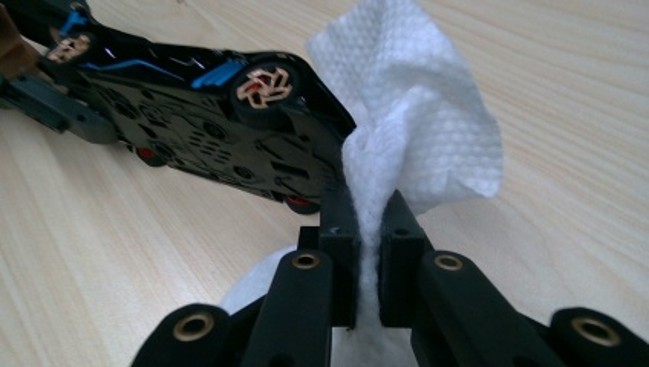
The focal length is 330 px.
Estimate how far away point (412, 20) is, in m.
0.09
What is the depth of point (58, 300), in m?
0.14
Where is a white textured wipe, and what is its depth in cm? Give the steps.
Position in the image: (423, 149)
Endpoints: (349, 186), (500, 174)
Apparent size = sqrt((500 - 349)^2 + (186 - 174)^2) = 151 px
True size: about 4.6 cm
Distance from the camera = focal length * true size / apparent size = 330 * 4.6 / 151 = 10.1 cm
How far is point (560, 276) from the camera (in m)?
0.12
